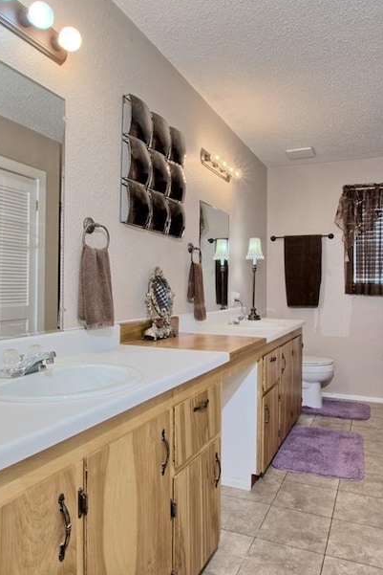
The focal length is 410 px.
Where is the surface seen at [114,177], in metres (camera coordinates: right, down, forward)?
(-0.35, -0.49, 1.90)

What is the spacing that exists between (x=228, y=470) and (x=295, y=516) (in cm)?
46

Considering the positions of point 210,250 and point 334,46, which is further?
point 210,250

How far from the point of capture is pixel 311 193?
4.21m

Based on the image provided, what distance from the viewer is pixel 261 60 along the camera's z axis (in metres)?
2.36

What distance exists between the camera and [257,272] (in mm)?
4046

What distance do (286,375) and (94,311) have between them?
1.61 metres

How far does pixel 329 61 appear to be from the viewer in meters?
2.36

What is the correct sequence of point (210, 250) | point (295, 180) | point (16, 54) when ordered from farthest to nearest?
1. point (295, 180)
2. point (210, 250)
3. point (16, 54)

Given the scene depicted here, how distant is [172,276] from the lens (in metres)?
2.40

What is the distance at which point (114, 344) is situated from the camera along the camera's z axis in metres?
1.78

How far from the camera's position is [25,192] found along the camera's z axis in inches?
56.8

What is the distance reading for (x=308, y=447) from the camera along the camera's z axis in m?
2.80

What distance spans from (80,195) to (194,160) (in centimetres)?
119

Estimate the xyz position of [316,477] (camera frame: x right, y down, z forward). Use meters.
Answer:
(0.73, 1.11, 2.36)

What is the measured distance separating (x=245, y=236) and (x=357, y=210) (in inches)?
47.0

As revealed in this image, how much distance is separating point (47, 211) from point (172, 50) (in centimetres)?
131

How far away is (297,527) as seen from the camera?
1.86 meters

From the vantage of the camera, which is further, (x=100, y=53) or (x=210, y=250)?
(x=210, y=250)

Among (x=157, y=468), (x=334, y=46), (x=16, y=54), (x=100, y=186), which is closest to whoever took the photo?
(x=157, y=468)

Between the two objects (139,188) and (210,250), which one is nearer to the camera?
(139,188)

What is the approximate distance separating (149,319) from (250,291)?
190 cm

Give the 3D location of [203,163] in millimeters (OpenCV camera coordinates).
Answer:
(87, -836, 2822)
